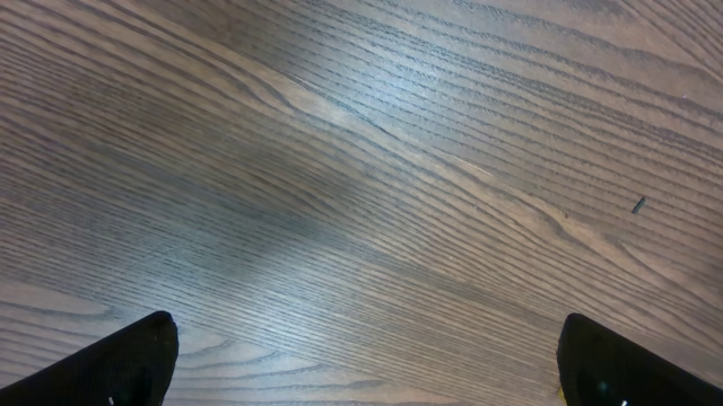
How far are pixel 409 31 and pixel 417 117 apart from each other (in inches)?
1.82

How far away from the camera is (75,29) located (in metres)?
0.17

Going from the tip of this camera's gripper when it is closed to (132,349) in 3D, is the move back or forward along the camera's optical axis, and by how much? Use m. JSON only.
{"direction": "back", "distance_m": 0.019}

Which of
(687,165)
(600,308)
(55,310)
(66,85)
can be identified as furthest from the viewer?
(600,308)

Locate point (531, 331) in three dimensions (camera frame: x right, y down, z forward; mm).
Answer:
(127, 96, 275)

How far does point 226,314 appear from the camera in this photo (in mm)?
226

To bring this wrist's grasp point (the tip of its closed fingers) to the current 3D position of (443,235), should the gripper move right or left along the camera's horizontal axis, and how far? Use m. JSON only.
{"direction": "right", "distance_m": 0.052}

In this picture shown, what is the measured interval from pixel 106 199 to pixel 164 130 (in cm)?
4.9

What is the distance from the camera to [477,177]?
229 millimetres

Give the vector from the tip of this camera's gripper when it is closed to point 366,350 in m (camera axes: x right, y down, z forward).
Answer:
(0.003, 0.068, 0.158)

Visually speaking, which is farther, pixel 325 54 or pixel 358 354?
pixel 358 354

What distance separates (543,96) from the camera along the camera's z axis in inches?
8.69

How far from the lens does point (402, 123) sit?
21.0 cm

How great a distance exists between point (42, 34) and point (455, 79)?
204 millimetres

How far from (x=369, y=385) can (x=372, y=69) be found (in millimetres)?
214

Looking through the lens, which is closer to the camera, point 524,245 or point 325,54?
point 325,54

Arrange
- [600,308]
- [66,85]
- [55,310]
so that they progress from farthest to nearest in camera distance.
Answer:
[600,308] → [55,310] → [66,85]

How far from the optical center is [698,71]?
235mm

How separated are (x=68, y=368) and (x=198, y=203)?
0.478 ft

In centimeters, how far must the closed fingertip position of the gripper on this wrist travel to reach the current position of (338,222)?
12.8

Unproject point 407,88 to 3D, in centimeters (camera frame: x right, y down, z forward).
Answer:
(2.4, -6.4, 20.5)

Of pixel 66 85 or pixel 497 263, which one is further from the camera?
pixel 497 263

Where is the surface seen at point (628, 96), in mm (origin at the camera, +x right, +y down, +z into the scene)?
(169, -68, 231)

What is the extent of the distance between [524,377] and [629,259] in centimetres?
12.0

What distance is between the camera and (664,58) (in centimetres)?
22.8

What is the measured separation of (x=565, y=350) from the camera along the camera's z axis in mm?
91

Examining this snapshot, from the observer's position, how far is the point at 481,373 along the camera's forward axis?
27.9 centimetres
